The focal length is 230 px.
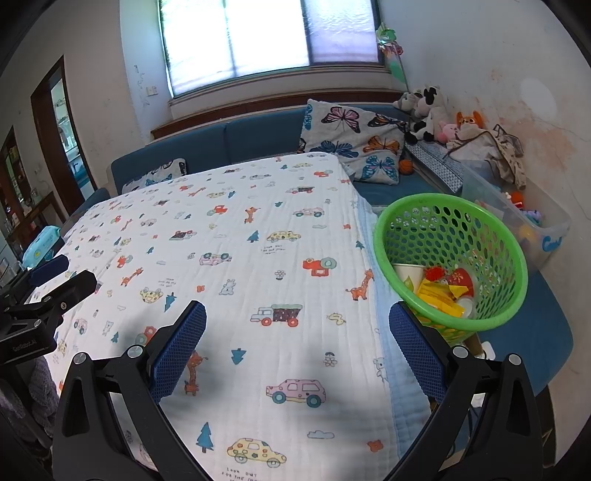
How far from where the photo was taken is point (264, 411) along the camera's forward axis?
15.8cm

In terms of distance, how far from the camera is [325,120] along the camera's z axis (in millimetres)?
1107

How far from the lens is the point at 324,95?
1.353 m

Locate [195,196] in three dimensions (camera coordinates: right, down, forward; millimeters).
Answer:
(-247, -103, 507)

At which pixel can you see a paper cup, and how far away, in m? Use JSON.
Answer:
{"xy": [408, 276], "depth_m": 0.346}

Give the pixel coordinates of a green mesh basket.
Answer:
(449,261)

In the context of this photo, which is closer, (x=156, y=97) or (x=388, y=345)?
(x=388, y=345)

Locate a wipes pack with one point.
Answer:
[41,246]

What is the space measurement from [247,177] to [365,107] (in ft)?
3.362

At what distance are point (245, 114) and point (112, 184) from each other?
1227 mm

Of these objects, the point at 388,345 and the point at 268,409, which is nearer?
the point at 268,409

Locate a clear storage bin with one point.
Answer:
(517, 218)

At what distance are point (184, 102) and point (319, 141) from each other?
1.479m

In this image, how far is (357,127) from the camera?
1.097 m

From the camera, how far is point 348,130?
43.37 inches

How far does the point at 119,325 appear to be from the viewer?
0.770 ft

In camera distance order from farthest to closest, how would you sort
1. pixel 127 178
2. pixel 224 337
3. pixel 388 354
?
pixel 127 178
pixel 224 337
pixel 388 354

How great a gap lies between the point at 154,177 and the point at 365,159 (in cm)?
129.5

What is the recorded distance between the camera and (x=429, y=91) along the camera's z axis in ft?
2.910

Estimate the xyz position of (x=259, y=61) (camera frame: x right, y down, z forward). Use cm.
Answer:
(-33.5, -157.5, 154.9)

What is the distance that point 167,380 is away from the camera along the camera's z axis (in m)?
0.063
